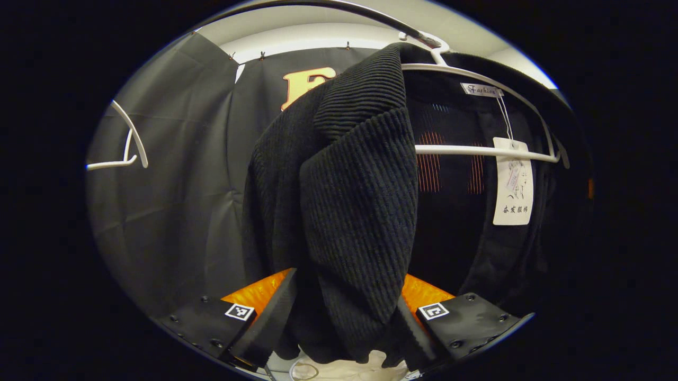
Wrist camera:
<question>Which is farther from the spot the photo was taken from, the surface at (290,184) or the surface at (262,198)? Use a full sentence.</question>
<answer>Checking the surface at (290,184) against the surface at (262,198), the farther from the camera turns out to be the surface at (262,198).</answer>
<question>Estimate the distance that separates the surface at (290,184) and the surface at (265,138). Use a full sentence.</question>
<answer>The distance of the surface at (290,184) from the surface at (265,138) is about 73 mm.</answer>
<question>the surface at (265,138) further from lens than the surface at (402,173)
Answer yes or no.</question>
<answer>yes</answer>
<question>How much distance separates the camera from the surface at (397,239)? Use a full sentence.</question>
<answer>The surface at (397,239) lies at roughly 72 mm from the camera.</answer>
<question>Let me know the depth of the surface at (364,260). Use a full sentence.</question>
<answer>From the viewpoint of this photo, the surface at (364,260) is 77 mm away.</answer>
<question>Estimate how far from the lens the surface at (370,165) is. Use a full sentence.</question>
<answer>The surface at (370,165) sits 75 mm from the camera.</answer>
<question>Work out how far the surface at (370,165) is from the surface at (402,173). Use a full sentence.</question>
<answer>The real-world distance between the surface at (370,165) and the surface at (402,173) is approximately 15 mm.</answer>
